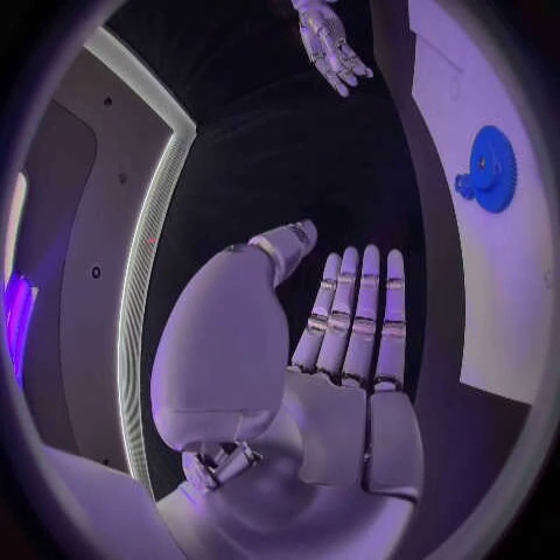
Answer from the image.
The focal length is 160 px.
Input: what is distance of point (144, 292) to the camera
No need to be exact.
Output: 1.1 m.
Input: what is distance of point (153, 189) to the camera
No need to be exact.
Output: 1.2 m.
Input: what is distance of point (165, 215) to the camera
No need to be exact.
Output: 1.4 m.
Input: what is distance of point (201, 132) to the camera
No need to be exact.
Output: 1.3 m.
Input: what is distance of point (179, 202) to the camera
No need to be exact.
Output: 1.2 m.
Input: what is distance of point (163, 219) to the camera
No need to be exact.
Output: 1.4 m.
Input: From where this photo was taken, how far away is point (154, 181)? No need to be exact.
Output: 1.2 m.
